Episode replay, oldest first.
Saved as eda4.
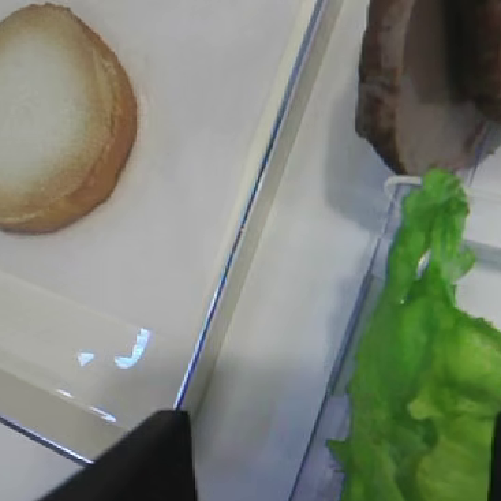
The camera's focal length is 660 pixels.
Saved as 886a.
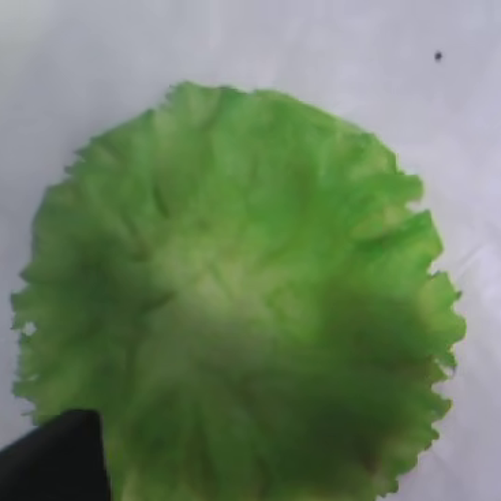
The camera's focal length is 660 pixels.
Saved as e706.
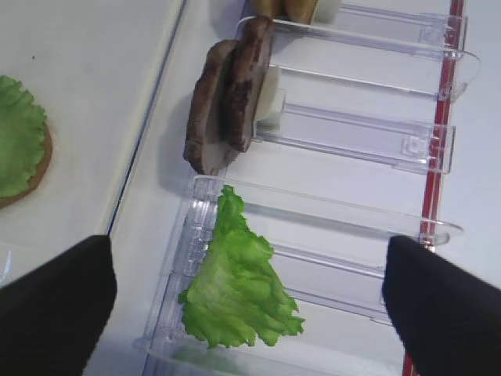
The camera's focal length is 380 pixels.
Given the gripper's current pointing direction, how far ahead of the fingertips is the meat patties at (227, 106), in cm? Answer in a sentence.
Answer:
The meat patties at (227, 106) are 12.7 cm ahead.
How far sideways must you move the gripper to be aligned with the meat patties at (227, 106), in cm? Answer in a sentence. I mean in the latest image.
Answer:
That's 1.4 cm to the left.
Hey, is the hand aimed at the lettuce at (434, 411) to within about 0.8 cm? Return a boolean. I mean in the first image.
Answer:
false
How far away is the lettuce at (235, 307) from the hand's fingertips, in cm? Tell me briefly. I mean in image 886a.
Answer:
roughly 6.6 cm
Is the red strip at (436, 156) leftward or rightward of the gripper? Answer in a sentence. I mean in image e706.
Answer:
I'm going with right.
